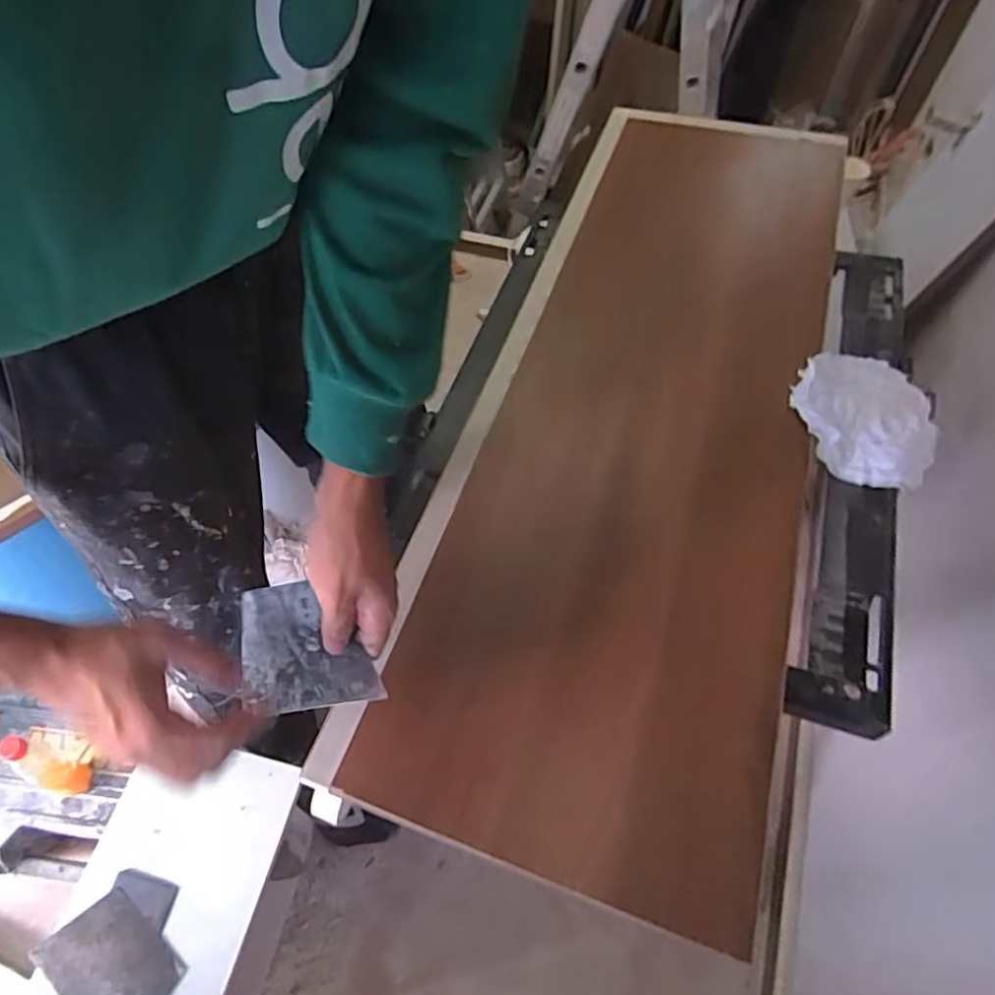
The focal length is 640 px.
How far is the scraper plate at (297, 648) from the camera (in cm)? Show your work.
Edge pixels: (242, 687), (384, 687)
True span ≈ 10.7 cm
Span in the image = 384 − 242 = 142 px
Distance from the camera = focal length × true span / span in the image = 640 × 10.7 / 142 = 48.2 cm
